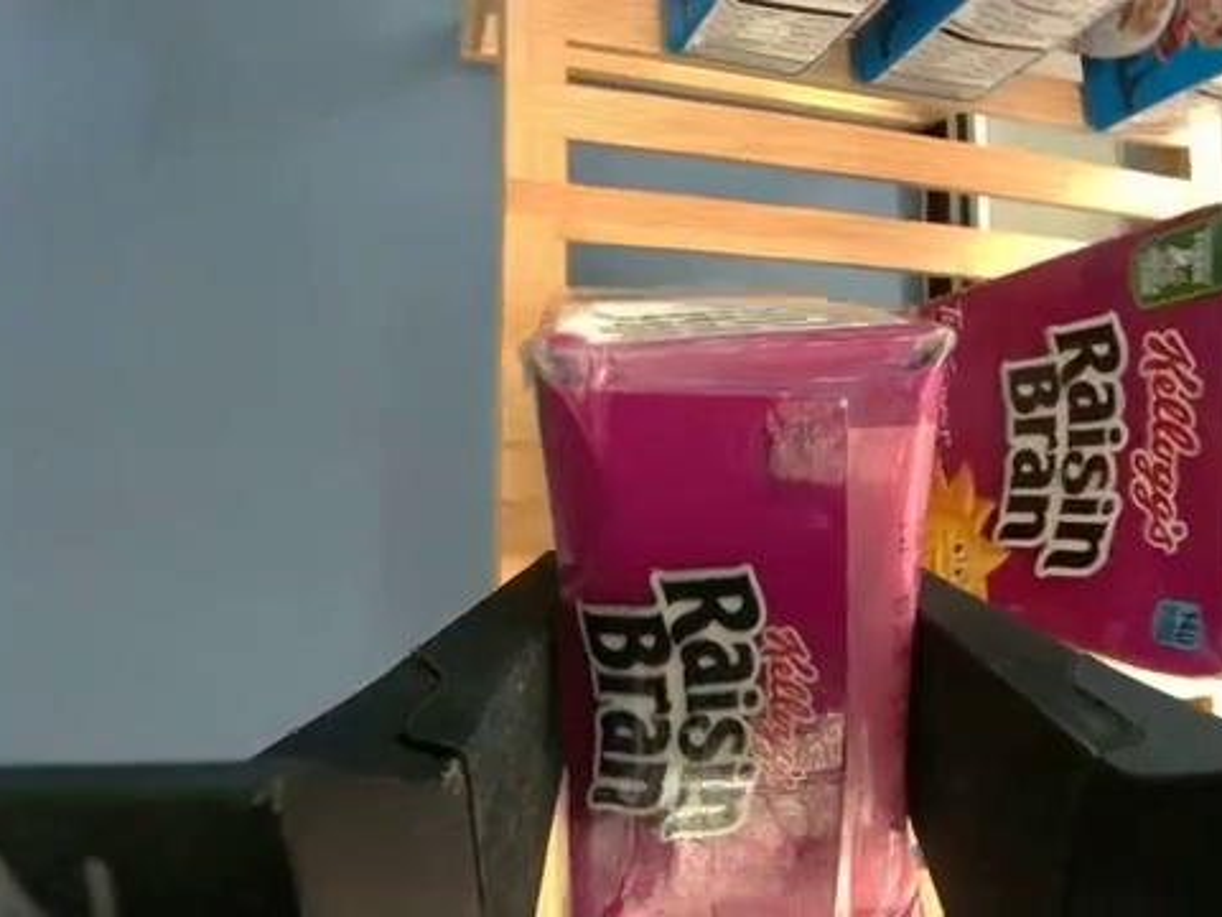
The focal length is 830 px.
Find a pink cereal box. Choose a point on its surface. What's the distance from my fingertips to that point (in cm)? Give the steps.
Where the fingertips would meet: pixel (739, 598), depth ~ 10.9 cm
Pink cereal box: pixel (1197, 459), depth ~ 12.5 cm
Forward = object depth - fingertip depth = 12.5 - 10.9 = 1.6 cm
Right of the fingertips ~ 7.1 cm
Down from the fingertips ~ -1.8 cm
Total distance = sqrt(forward**2 + right**2 + down**2) = sqrt(1.6**2 + 7.1**2 + (-1.8)**2) = 7.5 cm
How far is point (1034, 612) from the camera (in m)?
0.15
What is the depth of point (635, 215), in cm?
22.2
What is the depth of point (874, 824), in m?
0.09
